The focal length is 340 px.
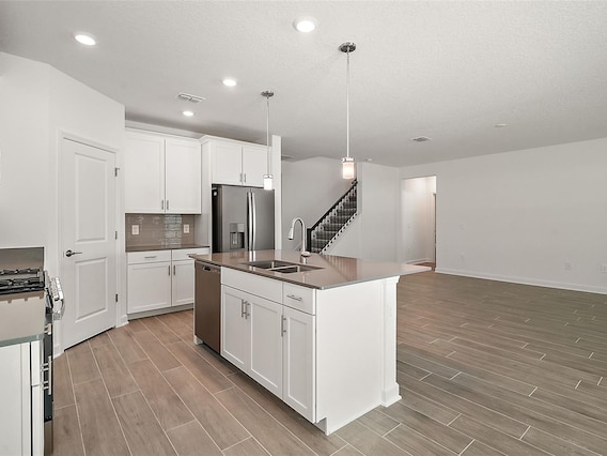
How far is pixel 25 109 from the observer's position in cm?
287

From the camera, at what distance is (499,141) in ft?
19.1

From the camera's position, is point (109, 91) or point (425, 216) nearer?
point (109, 91)

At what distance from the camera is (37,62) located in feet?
9.53

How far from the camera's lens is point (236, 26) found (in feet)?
7.69

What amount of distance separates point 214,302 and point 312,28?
2.32 meters

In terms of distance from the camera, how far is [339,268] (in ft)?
8.34

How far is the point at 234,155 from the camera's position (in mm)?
4917

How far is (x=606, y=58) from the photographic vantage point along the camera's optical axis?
2.78 metres

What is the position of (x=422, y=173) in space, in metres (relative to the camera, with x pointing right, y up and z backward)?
(2.92, 1.33, -8.24)

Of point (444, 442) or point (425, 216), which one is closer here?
point (444, 442)

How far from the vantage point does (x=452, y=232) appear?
768 centimetres

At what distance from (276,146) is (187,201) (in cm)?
164

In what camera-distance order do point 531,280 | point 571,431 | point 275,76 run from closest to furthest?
point 571,431 → point 275,76 → point 531,280

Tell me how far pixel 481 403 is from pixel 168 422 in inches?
81.1

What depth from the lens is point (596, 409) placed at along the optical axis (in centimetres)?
221

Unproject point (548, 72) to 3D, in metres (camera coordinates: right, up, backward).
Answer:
(2.22, 1.41, -3.04)

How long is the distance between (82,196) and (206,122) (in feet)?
6.35

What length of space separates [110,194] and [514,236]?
700 cm

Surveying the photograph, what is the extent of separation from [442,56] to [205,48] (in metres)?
1.93

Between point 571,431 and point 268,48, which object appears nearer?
point 571,431

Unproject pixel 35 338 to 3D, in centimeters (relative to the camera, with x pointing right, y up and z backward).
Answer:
(-85, -35, -107)

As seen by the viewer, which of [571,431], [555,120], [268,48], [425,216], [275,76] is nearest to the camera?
[571,431]
